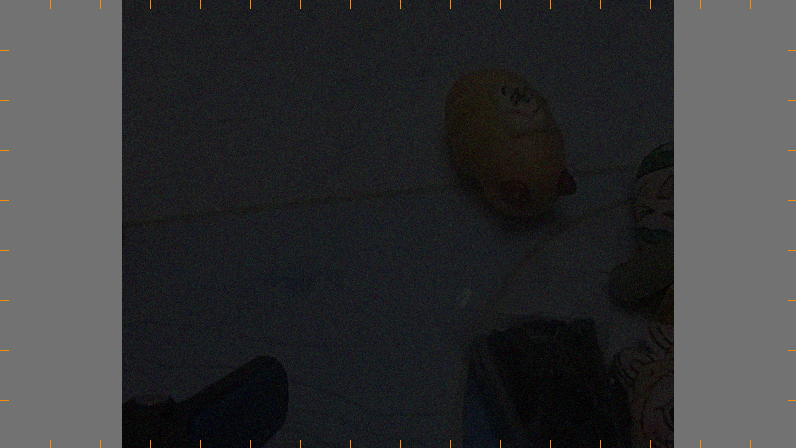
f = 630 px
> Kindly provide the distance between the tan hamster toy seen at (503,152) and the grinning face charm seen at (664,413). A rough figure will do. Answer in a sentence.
The distance separating the tan hamster toy seen at (503,152) and the grinning face charm seen at (664,413) is roughly 12 cm.
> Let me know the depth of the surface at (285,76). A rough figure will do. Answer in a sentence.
The surface at (285,76) lies at roughly 34 cm from the camera.
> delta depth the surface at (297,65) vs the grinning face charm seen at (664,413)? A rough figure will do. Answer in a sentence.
Seen from the camera, the surface at (297,65) lies further off than the grinning face charm seen at (664,413) by about 16 cm.
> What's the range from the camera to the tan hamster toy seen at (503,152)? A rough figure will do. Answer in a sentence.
In this image, the depth of the tan hamster toy seen at (503,152) is roughly 25 cm.
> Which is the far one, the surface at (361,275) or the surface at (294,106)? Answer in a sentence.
Measured from the camera, the farther of the surface at (361,275) and the surface at (294,106) is the surface at (294,106).
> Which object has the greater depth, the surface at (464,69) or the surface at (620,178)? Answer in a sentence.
Depth comparison of the surface at (464,69) and the surface at (620,178): the farther is the surface at (464,69).
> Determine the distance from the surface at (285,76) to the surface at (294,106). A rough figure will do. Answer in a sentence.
As the crow flies, the surface at (285,76) to the surface at (294,106) is 3 cm.
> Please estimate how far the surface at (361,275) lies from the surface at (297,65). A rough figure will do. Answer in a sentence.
The surface at (297,65) lies at a distance from the surface at (361,275) of about 15 cm.
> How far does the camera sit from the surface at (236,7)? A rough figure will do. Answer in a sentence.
Measured from the camera, the surface at (236,7) is 39 cm away.
